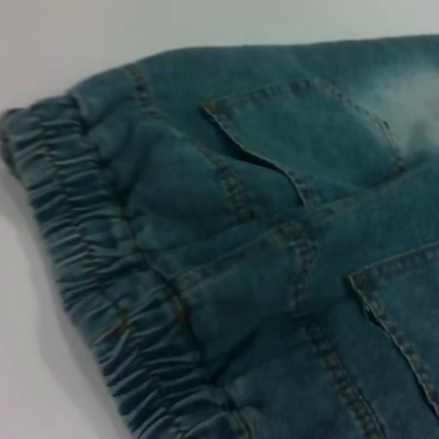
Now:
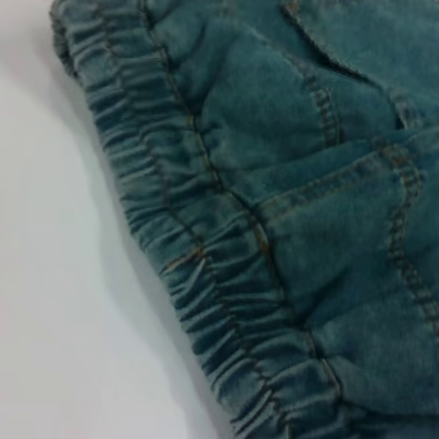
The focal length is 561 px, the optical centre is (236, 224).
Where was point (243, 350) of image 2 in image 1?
[163, 408]
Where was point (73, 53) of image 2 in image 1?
[15, 159]
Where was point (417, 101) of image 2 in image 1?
[317, 181]
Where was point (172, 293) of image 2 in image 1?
[99, 362]
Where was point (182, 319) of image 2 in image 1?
[109, 384]
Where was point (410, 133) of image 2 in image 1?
[307, 209]
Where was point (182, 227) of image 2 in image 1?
[109, 302]
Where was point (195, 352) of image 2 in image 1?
[121, 413]
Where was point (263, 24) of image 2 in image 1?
[182, 124]
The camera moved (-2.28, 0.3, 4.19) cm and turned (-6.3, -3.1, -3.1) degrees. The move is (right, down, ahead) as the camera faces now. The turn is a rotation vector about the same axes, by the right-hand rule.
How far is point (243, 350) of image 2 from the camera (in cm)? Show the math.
Match in image 1: (163, 408)
Lens distortion: small
With the camera's turn undone = (163, 408) rotated by (6.3, 3.1, 3.1) degrees = (187, 338)
Disparity in x = 187 - 243 = -56 px
Pixels from centre = 187 - 236 = -49 px
Depth = (focal length * move right - pixels from centre * move ahead) / disparity = (561 * (-2.28) - (-49) * 4.19) / (-56) = (-1279.08 - (-205.31)) / (-56) = -1073.77 / (-56) = 19.2 cm
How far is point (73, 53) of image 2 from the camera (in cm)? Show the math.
Match in image 1: (15, 159)
Lens distortion: small
With the camera's turn undone = (15, 159) rotated by (6.3, 3.1, 3.1) degrees = (51, 86)
Disparity in y = 86 - 53 = 33 px
Pixels from centre = 86 - 224 = -138 px
Depth = (focal length * move down - pixels from centre * move ahead) / disparity = (561 * 0.3 - (-138) * 4.19) / 33 = (168.3 - (-578.22)) / 33 = 746.52 / 33 = 22.6 cm
